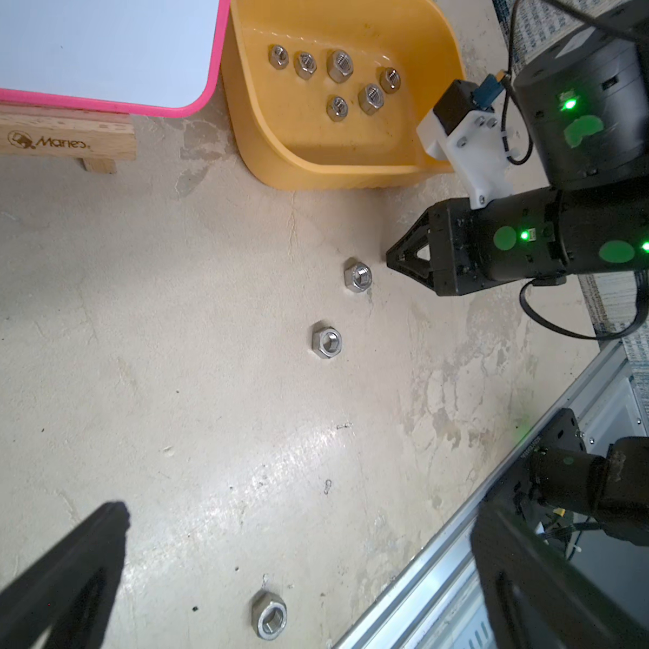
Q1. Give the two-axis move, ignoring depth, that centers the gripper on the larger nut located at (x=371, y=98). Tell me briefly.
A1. Shift 6.7 cm to the right and 10.6 cm up.

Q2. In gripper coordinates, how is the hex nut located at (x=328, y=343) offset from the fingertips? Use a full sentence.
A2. It's 2.0 cm to the right, 7.9 cm down and 21.5 cm forward.

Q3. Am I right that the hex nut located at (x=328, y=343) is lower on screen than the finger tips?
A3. No.

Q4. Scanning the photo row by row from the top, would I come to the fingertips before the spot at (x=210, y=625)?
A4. Yes.

